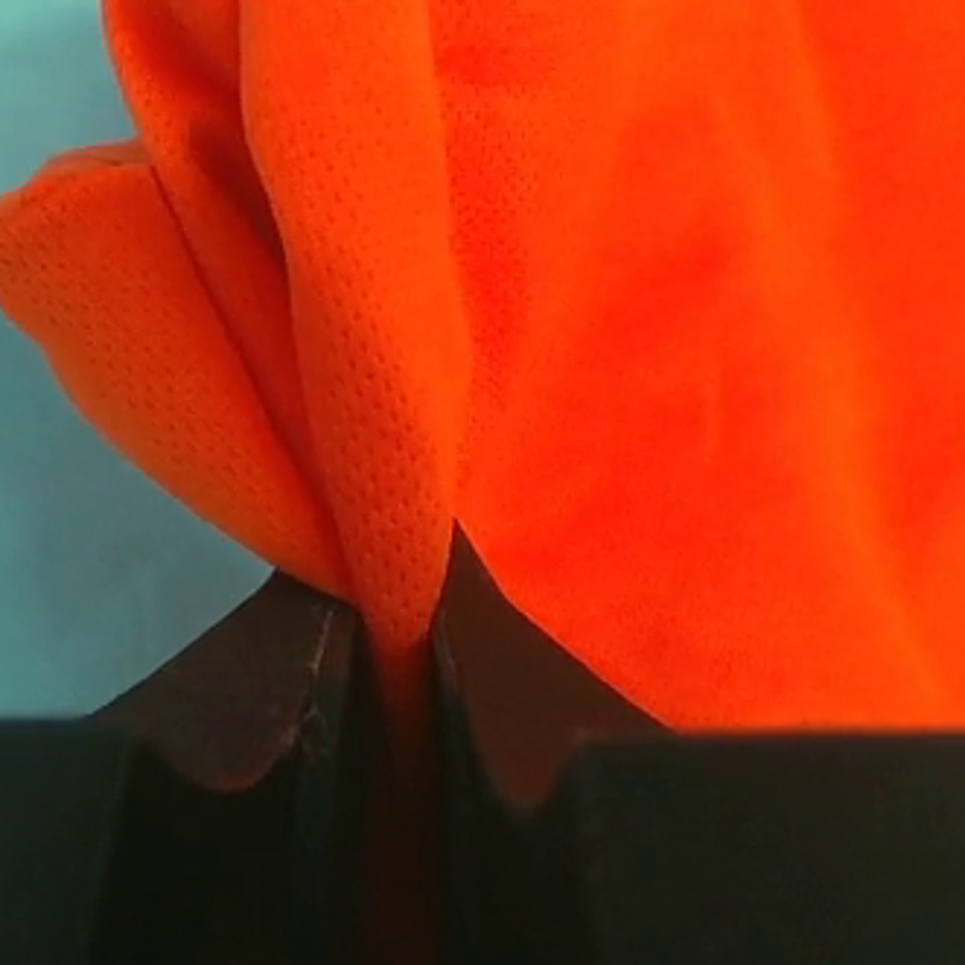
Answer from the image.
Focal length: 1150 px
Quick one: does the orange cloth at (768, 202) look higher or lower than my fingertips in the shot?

In the shot, the orange cloth at (768, 202) appears higher than the fingertips.

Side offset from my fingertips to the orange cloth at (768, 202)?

It's 59 mm to the right.

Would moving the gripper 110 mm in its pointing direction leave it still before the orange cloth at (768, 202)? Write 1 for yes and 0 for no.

0

